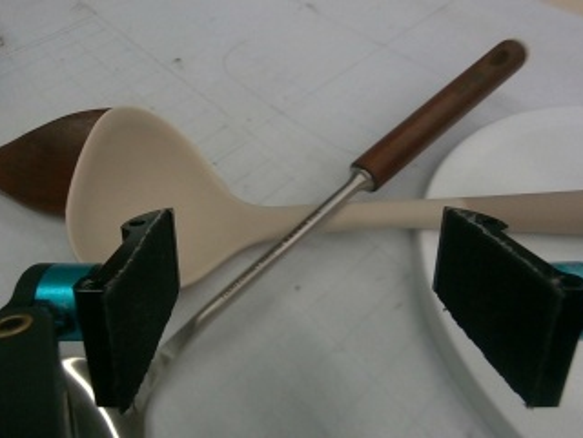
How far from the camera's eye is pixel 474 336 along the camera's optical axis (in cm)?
9.1

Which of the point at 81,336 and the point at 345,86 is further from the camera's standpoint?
the point at 345,86

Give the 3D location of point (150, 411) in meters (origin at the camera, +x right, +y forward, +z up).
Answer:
(-0.056, 0.152, -0.076)

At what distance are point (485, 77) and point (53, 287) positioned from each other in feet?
0.708

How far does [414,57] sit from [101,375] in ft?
0.919

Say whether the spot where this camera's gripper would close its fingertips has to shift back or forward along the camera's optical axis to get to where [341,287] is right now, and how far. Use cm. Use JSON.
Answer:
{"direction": "forward", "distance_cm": 7.0}

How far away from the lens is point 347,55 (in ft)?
0.923

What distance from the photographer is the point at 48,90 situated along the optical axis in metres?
0.263

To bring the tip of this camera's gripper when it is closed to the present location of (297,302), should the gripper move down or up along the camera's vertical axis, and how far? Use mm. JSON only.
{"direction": "down", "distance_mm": 31}

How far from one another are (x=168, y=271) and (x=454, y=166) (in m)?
0.164

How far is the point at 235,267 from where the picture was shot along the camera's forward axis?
18.7 cm

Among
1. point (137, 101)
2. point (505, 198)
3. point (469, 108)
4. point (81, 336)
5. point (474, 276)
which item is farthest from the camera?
point (137, 101)

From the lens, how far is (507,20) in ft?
0.997

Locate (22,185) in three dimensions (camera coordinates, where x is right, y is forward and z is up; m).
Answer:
(-0.142, 0.200, 0.018)

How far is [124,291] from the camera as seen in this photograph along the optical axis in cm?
7.1

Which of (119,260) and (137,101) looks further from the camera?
(137,101)

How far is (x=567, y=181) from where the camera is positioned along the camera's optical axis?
203 mm

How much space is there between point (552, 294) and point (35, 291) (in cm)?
9.2

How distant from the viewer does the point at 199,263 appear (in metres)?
0.183

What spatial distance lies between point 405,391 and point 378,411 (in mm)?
14

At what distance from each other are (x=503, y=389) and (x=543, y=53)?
0.784ft

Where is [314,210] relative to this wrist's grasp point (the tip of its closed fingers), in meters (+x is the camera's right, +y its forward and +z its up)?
(0.008, 0.068, 0.010)

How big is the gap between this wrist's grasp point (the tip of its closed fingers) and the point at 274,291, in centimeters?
7.4

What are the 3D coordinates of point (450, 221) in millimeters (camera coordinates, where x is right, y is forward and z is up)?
(39, 99, -1)

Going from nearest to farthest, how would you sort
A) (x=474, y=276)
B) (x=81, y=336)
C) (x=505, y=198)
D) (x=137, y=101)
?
(x=81, y=336), (x=474, y=276), (x=505, y=198), (x=137, y=101)

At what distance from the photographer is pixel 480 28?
11.74 inches
